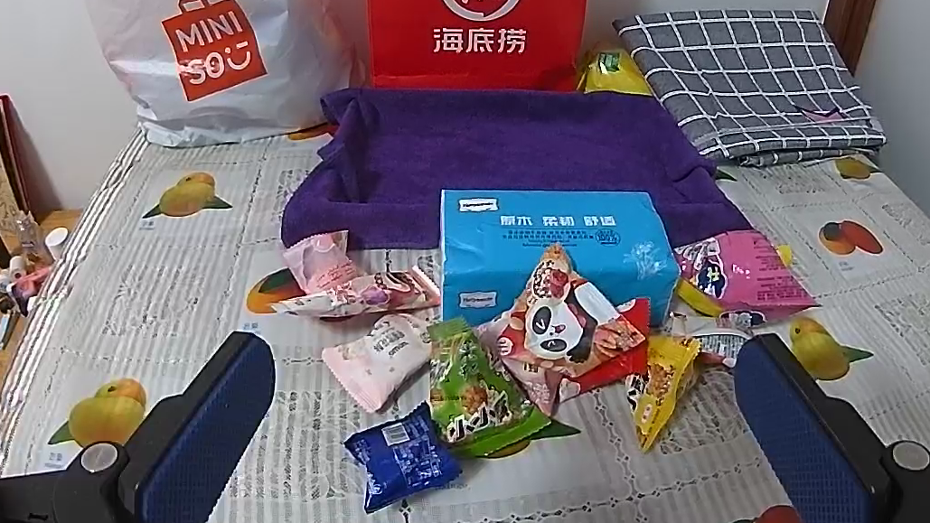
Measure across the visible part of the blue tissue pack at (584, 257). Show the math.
True span ≈ 14.9 cm
Edge pixels: (443, 257), (674, 258)
Apparent span = sqrt((674 - 443)^2 + (258 - 257)^2) = 231 px
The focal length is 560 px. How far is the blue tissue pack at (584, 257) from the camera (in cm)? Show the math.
Depth = focal length * true span / apparent span = 560 * 14.9 / 231 = 36.1 cm
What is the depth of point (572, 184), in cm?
50.2
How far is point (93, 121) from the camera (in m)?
0.61
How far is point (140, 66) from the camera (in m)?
0.46
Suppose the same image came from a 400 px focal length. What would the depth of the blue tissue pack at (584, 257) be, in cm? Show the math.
Depth = focal length * true span / apparent span = 400 * 14.9 / 231 = 25.8 cm
